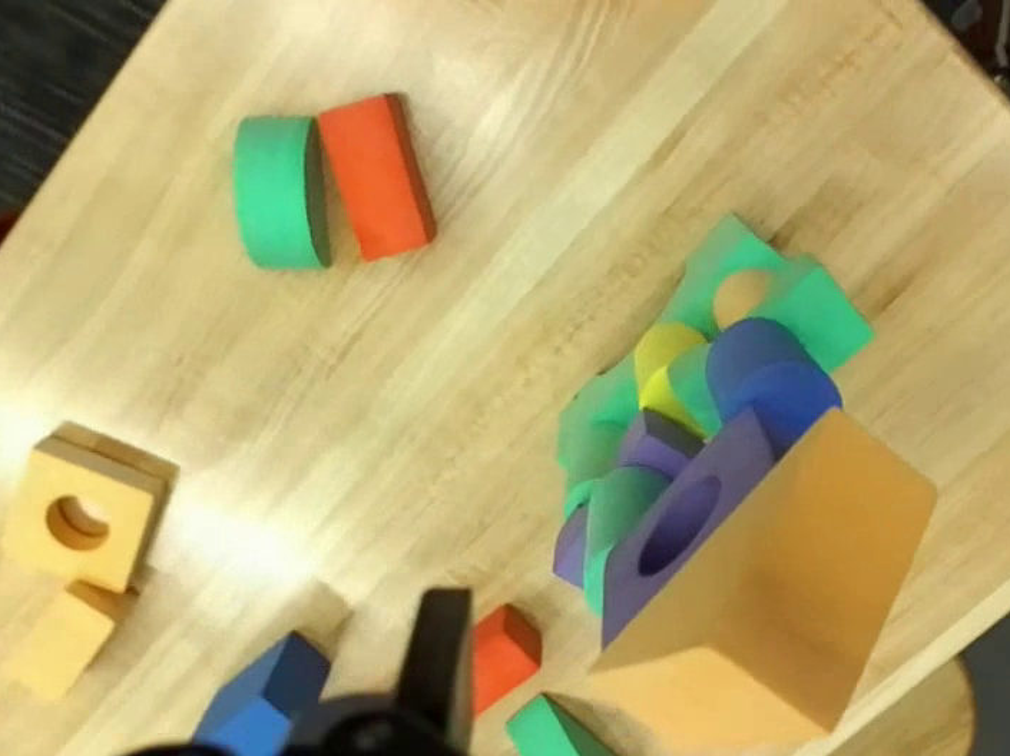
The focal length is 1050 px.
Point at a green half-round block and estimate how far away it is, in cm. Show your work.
Position in the image: (280, 202)
Opposite edges: (272, 117), (285, 268)
Span in the image = sqrt((285 - 272)**2 + (268 - 117)**2) = 152 px
Physical span ~ 7.5 cm
Depth = focal length * physical span / span in the image = 1050 * 7.5 / 152 = 51.8 cm
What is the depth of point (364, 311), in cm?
59.6
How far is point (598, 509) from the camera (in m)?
0.413
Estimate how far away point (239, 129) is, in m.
0.535
